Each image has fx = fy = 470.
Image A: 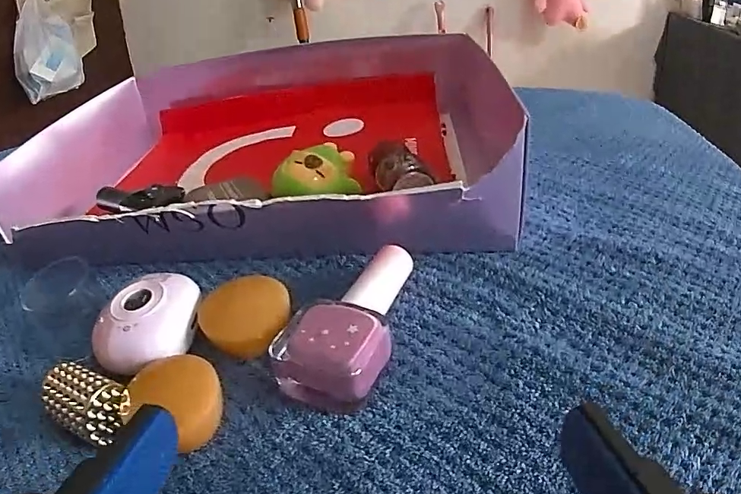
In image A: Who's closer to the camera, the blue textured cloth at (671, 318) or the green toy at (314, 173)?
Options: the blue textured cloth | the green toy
the blue textured cloth

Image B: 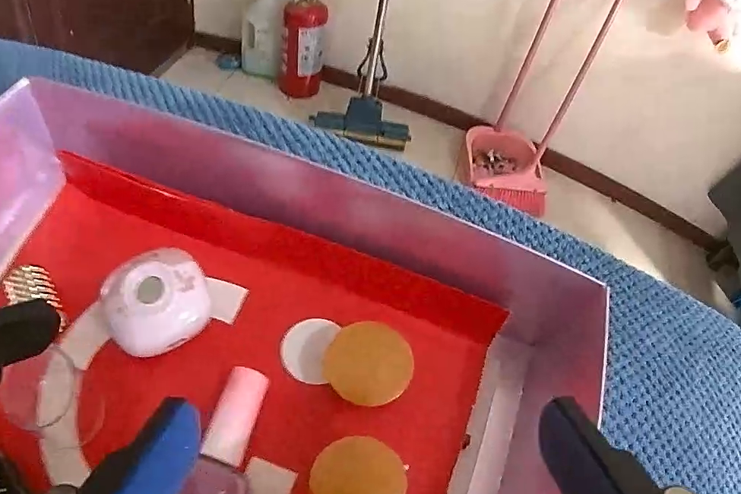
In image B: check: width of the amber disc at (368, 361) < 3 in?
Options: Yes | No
Yes

